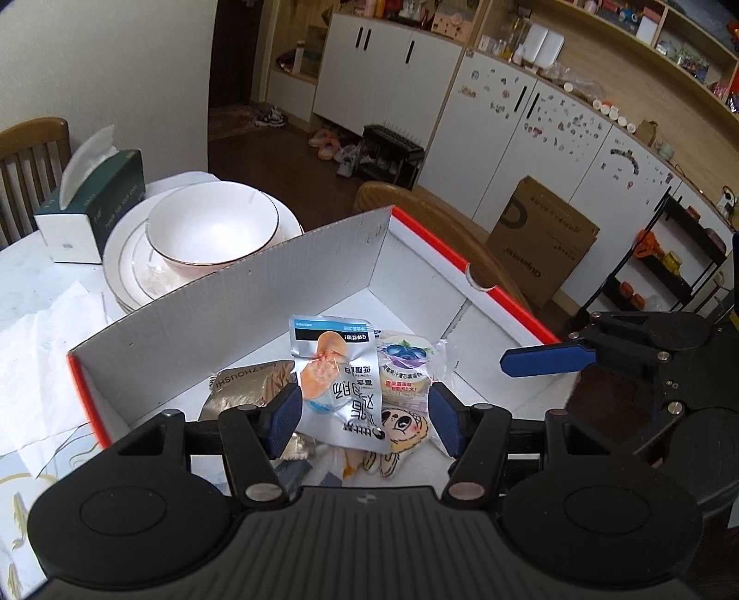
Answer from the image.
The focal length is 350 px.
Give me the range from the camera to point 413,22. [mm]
1543mm
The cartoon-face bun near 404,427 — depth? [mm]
237mm
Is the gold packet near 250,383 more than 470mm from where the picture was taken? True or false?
False
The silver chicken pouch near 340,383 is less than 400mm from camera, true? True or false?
True
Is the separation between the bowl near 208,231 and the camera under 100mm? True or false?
False
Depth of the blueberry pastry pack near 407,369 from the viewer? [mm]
256mm
